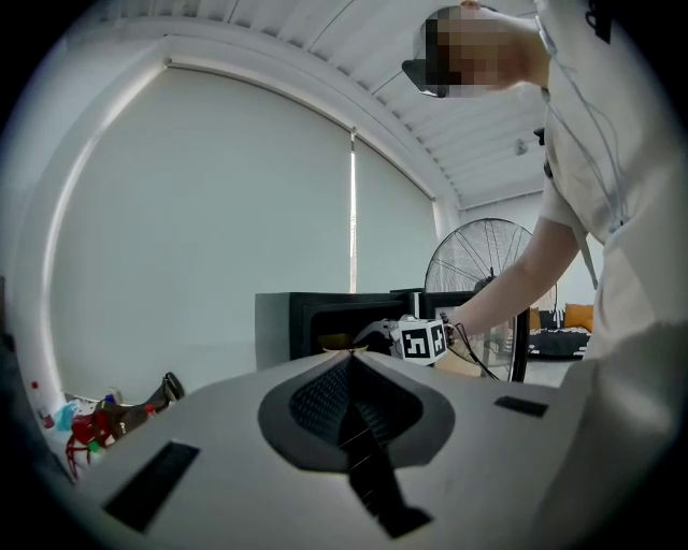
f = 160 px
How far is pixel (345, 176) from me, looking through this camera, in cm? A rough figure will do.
117 cm
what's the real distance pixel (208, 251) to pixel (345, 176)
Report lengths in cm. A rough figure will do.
108 cm
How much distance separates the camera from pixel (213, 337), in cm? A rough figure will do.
58 cm
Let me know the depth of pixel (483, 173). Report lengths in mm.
1833 mm
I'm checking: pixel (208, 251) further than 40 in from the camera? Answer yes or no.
no
